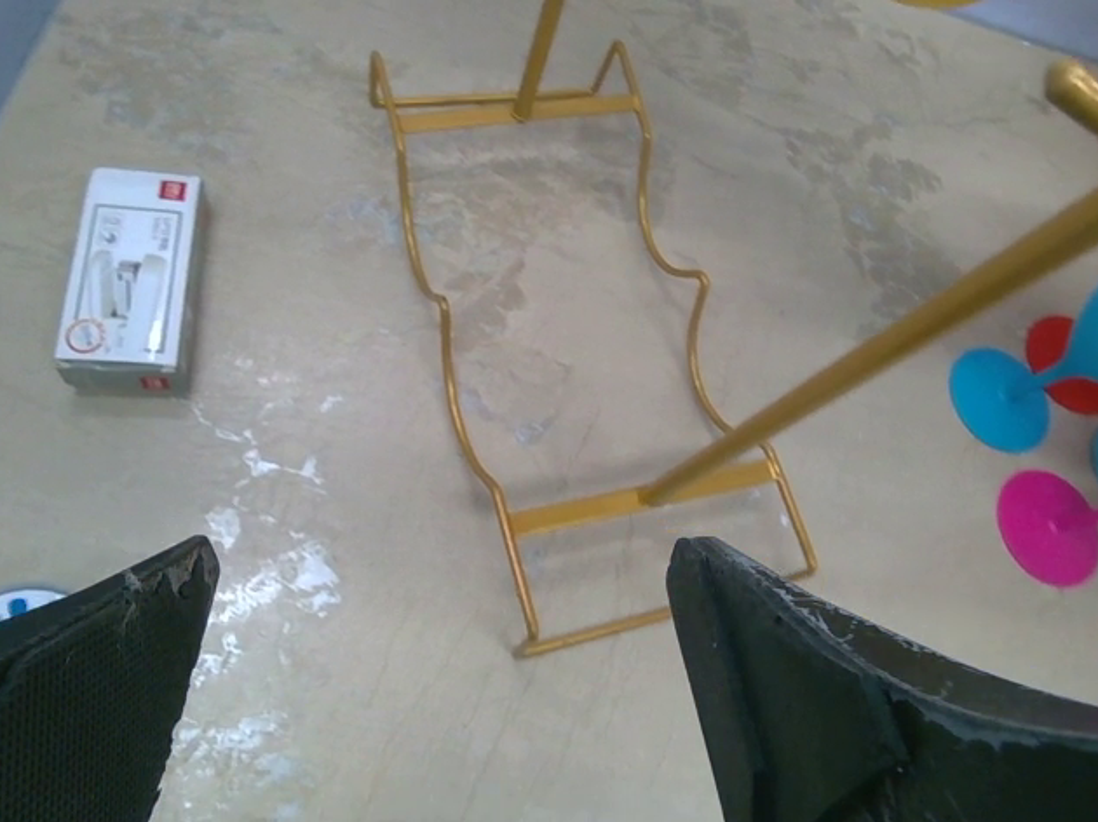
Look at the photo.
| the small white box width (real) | 6 cm |
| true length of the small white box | 11 cm |
